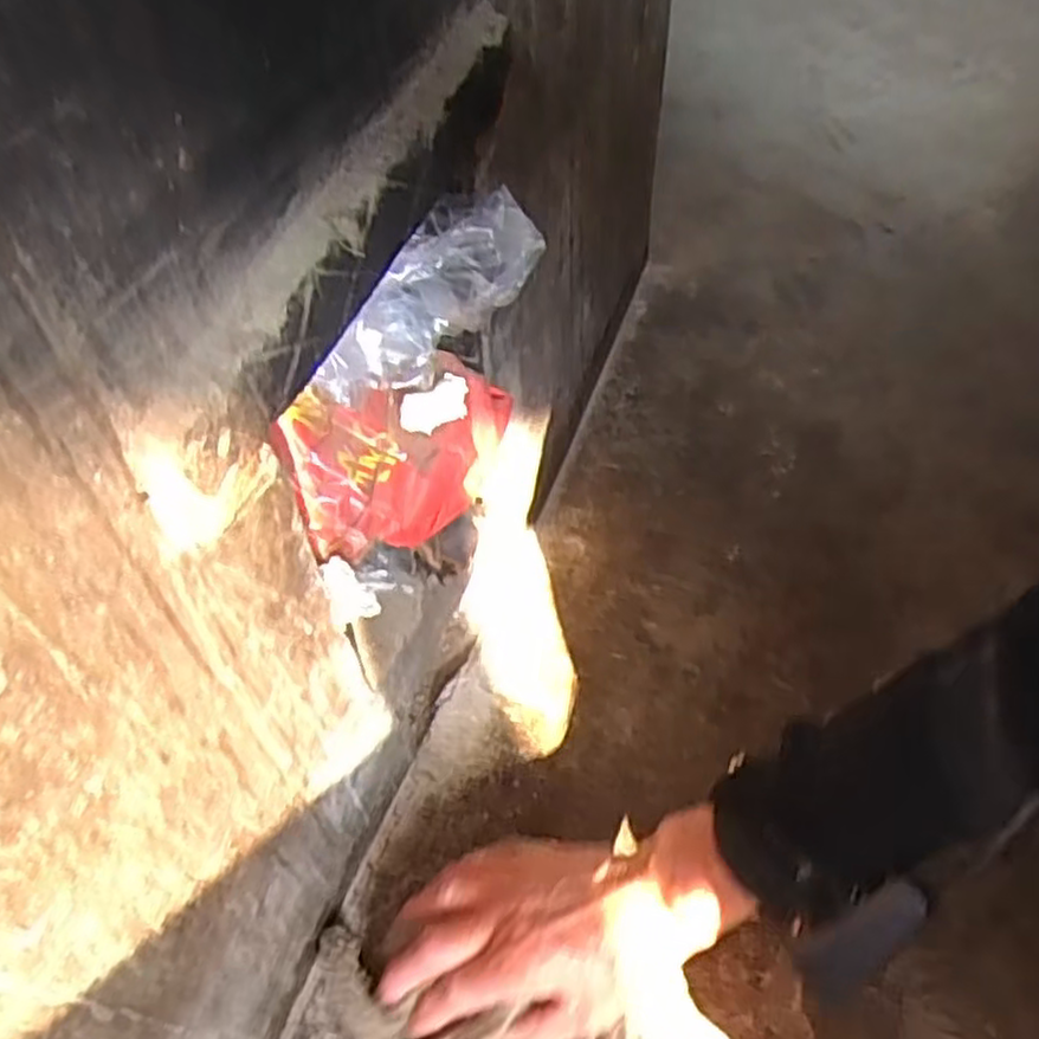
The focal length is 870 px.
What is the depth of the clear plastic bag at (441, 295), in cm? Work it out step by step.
Opposite edges: (510, 191), (340, 402)
True span: about 11.6 cm
Span in pixels = sqrt((510 - 340)^2 + (402 - 191)^2) = 271 px
Distance from the camera = focal length * true span / span in pixels = 870 * 11.6 / 271 = 37.2 cm
